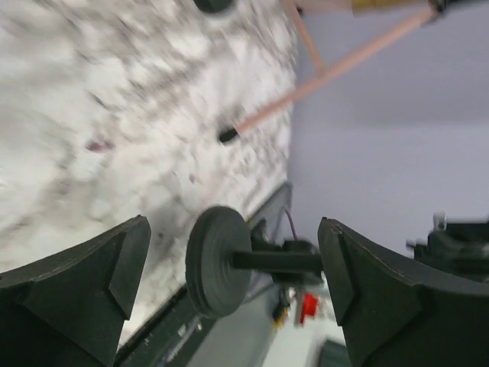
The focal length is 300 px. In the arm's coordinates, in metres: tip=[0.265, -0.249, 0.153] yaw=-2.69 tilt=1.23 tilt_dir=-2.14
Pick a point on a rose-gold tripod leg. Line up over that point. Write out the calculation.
Rose-gold tripod leg: pixel (426, 14)
Going straight down, the gripper lands at: (47, 188)
Error right in the picture: about 0.326 m
Error up in the picture: about 0.136 m
Picture right, in the arm's axes = (cos(yaw), sin(yaw)) = (cos(-2.69), sin(-2.69)) = (-0.900, -0.436)
Picture up, in the arm's axes = (-sin(yaw), cos(yaw)) = (0.436, -0.900)
Move = error right * picture right + error up * picture up = 0.326 * (-0.900, -0.436) + 0.136 * (0.436, -0.900) = (-0.234, -0.265) m
Target = tip + move = (0.265, -0.249) + (-0.234, -0.265) = (0.031, -0.514) m
Length of the move = sqrt((-0.234)^2 + (-0.265)^2) = 0.354 m
Lined up before the move (within 0.02 m)? 0.354 >= 0.02, so no
